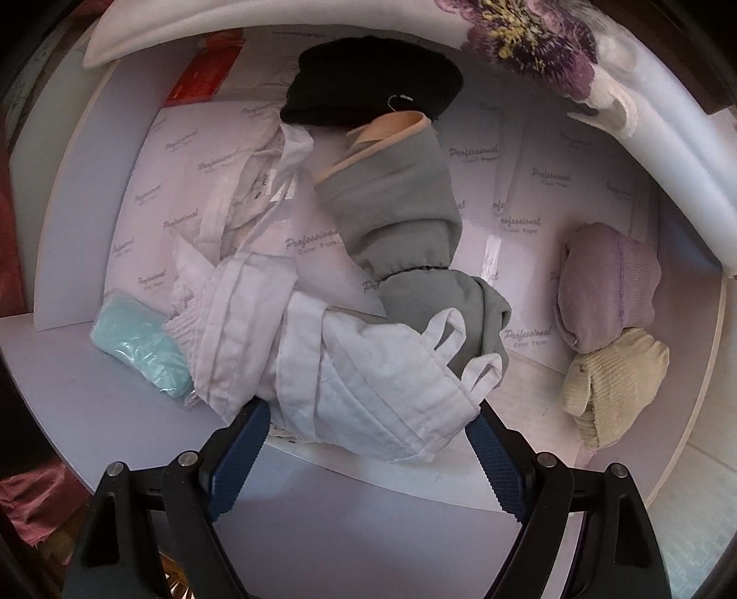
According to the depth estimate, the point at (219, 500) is 61mm from the camera.
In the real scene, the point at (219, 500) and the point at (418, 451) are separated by 75mm, point to point.
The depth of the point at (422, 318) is 118mm.
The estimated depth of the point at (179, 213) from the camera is 174mm.
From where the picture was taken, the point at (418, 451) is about 102mm away.
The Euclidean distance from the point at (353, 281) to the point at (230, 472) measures 109mm.
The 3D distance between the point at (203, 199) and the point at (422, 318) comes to 170mm.
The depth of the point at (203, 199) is 170mm.
